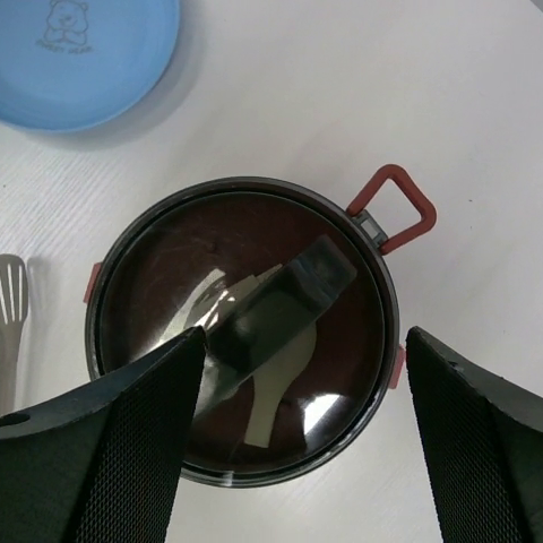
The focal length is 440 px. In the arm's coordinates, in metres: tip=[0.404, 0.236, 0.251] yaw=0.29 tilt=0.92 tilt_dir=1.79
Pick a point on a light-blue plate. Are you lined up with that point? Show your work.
Light-blue plate: pixel (58, 65)
Going straight down, the gripper lands at: (296, 328)
Error right in the image ≈ -0.186 m
Error up in the image ≈ 0.199 m
Image right, in the arm's axes = (cos(yaw), sin(yaw)) = (cos(0.29), sin(0.29)) = (0.958, 0.286)
Image up, in the arm's axes = (-sin(yaw), cos(yaw)) = (-0.286, 0.958)
Move = error right × image right + error up × image up = -0.186 × (0.958, 0.286) + 0.199 × (-0.286, 0.958) = (-0.235, 0.137) m
New position = tip + move = (0.404, 0.236) + (-0.235, 0.137) = (0.169, 0.373) m
Length of the move = √((-0.235)² + 0.137²) = 0.272 m
Lined up (within 0.02 m)? 0.272 ≥ 0.02, so no
